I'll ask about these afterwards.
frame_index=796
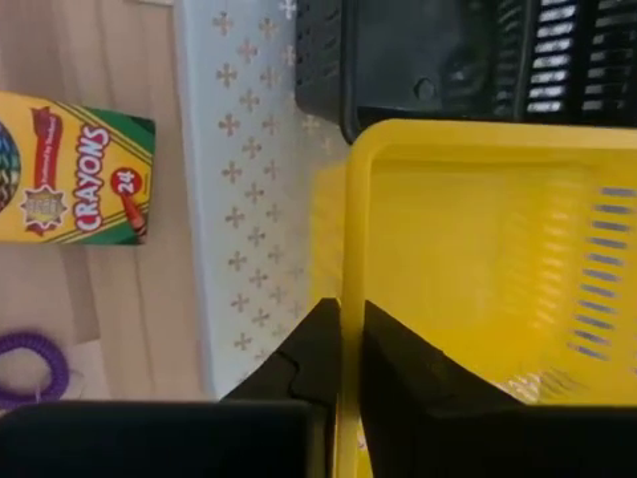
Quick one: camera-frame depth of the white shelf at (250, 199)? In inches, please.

5.9 inches, roughly.

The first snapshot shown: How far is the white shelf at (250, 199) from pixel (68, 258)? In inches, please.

Estimated: 6.1 inches.

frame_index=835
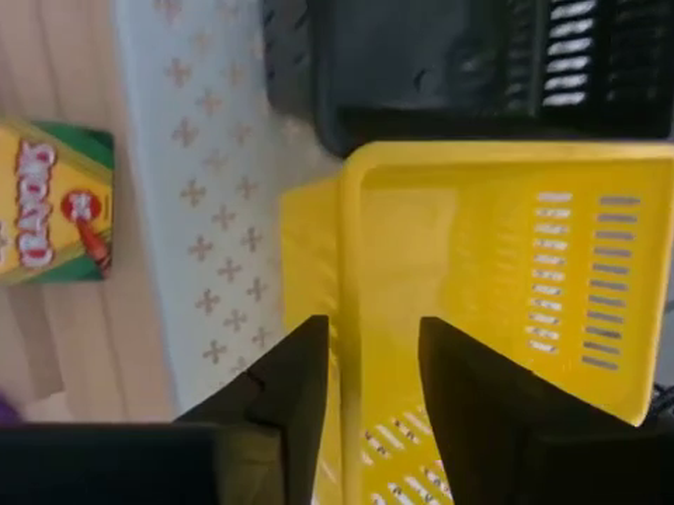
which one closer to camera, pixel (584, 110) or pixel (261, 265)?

That would be pixel (261, 265).

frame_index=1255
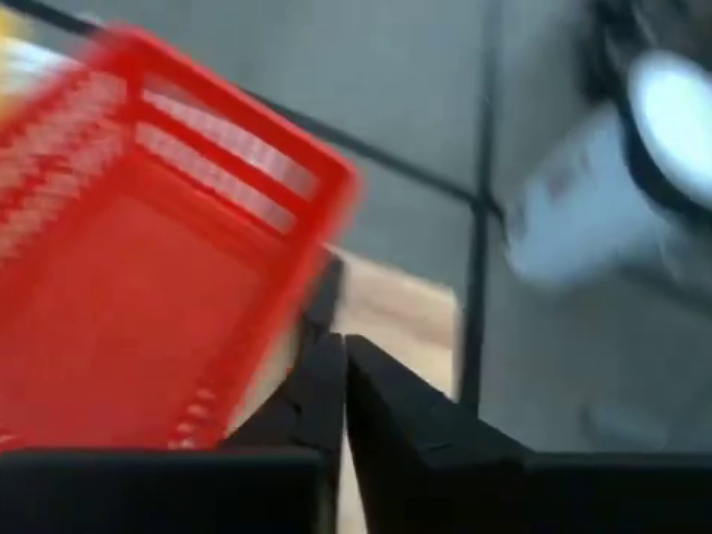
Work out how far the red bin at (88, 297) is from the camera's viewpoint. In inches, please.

Roughly 9.6 inches.

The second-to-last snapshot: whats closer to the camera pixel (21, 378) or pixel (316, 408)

Should be pixel (316, 408).

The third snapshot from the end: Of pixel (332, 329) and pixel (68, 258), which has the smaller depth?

Pixel (332, 329) is in front.

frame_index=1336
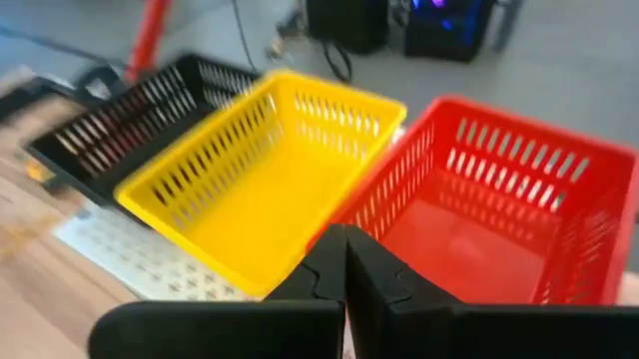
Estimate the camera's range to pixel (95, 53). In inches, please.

That's 104.0 inches.

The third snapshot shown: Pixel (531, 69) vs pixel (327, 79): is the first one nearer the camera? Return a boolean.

false

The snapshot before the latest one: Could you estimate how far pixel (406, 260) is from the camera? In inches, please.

It's roughly 59.7 inches from the lens.

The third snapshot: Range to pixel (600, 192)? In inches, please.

Its depth is about 53.6 inches.

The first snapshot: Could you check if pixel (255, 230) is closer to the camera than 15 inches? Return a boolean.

true

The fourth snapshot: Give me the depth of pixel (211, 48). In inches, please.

It's about 100.9 inches away.

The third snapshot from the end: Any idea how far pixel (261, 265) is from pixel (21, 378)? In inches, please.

Around 6.8 inches, point to point.

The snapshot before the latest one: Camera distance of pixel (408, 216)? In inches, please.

Depth: 62.9 inches.

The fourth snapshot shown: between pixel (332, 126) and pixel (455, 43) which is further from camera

Pixel (455, 43) is further away.

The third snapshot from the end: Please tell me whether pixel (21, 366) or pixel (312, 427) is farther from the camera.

pixel (21, 366)

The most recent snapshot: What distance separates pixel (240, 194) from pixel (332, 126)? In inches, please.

The distance is about 3.4 inches.

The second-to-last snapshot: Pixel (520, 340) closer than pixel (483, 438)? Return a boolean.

false

